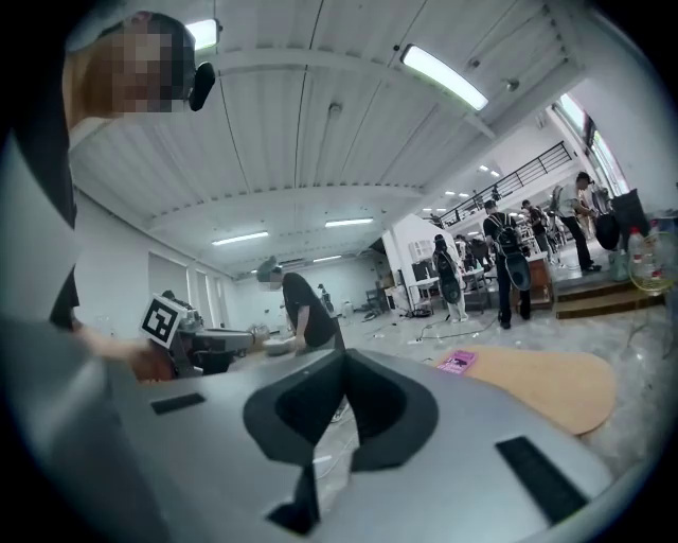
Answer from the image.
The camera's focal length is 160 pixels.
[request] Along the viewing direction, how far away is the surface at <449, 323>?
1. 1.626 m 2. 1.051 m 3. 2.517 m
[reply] 3
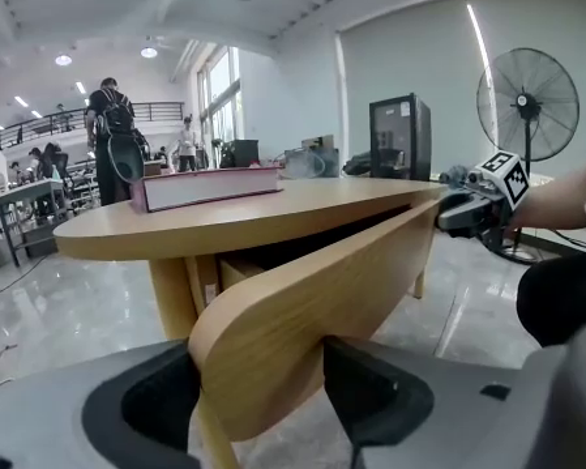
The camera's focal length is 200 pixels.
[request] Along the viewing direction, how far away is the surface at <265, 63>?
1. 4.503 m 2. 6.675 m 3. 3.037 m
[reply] 3
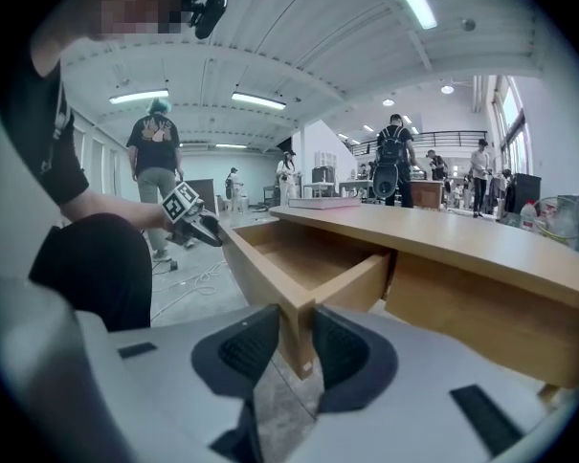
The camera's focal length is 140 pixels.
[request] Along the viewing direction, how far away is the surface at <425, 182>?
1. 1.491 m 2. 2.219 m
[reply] 1
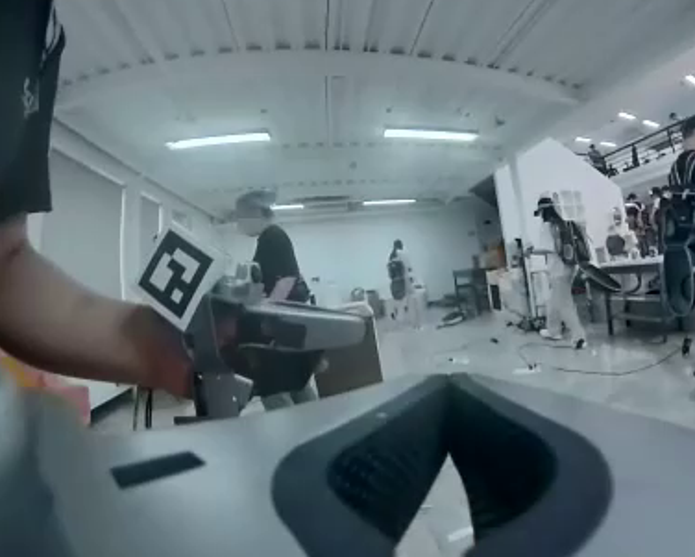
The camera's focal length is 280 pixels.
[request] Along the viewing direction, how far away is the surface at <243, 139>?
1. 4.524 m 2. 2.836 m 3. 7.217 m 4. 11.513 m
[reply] 2
